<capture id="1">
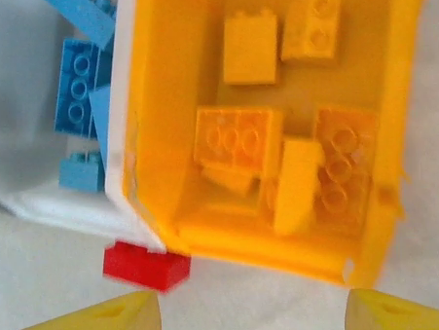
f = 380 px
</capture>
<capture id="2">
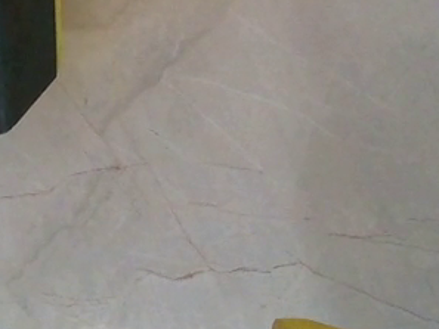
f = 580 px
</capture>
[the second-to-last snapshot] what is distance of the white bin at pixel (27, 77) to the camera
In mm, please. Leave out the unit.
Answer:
259
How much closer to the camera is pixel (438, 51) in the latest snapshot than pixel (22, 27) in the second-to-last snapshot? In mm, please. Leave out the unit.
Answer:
45
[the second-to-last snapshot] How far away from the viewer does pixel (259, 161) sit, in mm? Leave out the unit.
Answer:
184
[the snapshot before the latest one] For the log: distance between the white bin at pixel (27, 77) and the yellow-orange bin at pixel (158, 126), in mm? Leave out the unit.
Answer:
124
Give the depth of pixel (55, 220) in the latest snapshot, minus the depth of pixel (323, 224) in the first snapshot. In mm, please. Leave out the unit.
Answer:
68
